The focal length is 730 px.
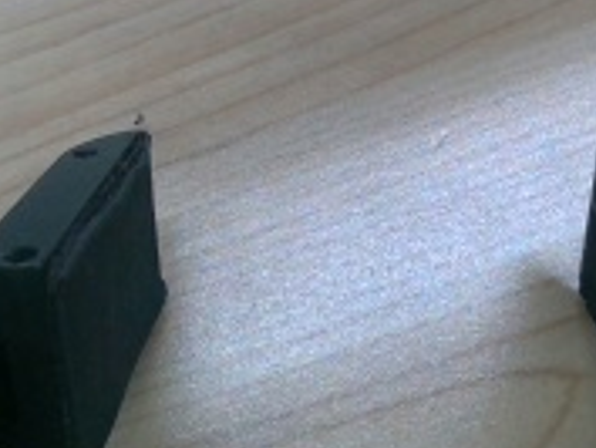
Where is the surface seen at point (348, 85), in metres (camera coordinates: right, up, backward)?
(0.009, 0.024, -0.125)

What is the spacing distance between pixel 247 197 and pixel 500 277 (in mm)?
41

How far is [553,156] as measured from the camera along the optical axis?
11.9 cm

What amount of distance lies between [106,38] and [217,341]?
0.190 ft

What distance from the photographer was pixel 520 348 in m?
0.106

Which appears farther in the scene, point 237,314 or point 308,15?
point 308,15

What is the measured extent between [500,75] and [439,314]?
46 millimetres

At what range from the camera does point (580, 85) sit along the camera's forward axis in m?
0.125

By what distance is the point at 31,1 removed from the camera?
131mm

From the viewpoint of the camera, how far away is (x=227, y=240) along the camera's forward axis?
11.2 cm

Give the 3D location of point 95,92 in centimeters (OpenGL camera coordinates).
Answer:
(-3.4, 2.2, -12.3)

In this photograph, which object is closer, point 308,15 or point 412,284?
point 412,284

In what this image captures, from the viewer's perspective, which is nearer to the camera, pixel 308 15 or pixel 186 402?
pixel 186 402

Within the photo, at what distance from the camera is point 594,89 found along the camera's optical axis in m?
0.125

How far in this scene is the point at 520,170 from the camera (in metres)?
0.118

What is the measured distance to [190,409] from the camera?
10.2 centimetres

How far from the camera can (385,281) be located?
4.33 inches

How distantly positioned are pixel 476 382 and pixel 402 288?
0.017 m

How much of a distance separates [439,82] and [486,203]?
24 millimetres

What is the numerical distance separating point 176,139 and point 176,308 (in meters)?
0.029

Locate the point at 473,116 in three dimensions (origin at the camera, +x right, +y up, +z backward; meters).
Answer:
(0.030, 0.018, -0.122)
